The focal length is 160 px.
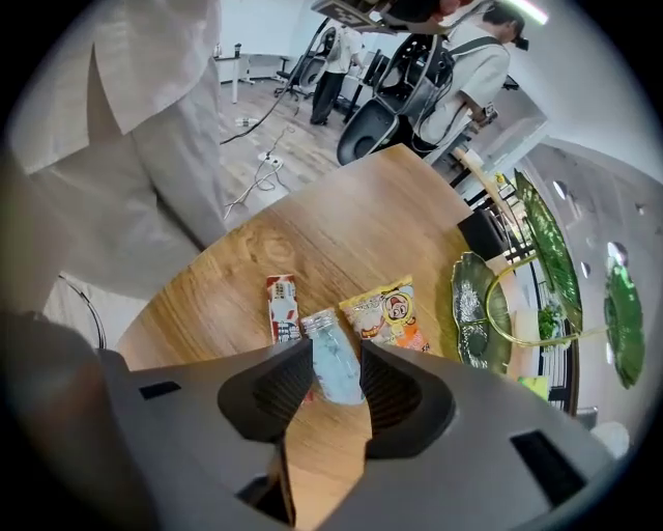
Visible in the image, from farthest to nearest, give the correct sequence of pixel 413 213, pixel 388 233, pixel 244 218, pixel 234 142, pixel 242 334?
pixel 234 142 > pixel 244 218 > pixel 413 213 > pixel 388 233 > pixel 242 334

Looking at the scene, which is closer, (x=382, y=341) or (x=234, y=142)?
(x=382, y=341)

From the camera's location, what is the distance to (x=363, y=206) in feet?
0.770

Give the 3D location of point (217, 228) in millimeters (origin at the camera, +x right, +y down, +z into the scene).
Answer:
(-293, -94, 343)

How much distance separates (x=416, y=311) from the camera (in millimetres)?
196

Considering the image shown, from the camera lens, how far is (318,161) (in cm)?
143.3

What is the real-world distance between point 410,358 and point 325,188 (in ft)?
0.766

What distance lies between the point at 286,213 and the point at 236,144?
177.2 cm

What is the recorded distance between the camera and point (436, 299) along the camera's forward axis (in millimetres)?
215

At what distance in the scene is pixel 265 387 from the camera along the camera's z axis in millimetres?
59

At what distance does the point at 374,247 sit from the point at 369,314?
0.096 meters

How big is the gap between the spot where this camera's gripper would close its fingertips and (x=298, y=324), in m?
0.037

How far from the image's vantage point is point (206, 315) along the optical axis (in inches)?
4.80

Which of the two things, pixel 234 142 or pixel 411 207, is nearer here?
pixel 411 207

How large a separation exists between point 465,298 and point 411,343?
16.1 centimetres

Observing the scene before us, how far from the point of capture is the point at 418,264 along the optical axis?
0.745 feet

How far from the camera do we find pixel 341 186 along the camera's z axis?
23.8cm

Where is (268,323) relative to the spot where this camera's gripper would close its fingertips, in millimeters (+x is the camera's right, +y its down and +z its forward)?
(-53, 2, 32)

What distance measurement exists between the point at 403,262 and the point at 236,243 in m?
0.219

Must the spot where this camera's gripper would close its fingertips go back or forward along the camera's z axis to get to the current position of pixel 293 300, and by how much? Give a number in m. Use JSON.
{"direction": "forward", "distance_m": 0.035}

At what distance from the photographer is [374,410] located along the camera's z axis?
84 mm

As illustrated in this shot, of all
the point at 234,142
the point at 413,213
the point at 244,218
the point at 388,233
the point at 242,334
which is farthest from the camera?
the point at 234,142

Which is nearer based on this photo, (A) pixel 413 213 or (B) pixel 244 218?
(A) pixel 413 213

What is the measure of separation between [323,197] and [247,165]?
140.8cm

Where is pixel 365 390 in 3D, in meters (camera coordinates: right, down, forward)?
(0.024, 0.091, 0.096)

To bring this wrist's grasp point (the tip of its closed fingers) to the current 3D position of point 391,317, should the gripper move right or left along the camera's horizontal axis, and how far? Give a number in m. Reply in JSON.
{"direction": "right", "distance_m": 0.069}

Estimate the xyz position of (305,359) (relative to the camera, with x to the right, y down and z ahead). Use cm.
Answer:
(-1.9, 6.4, 9.8)
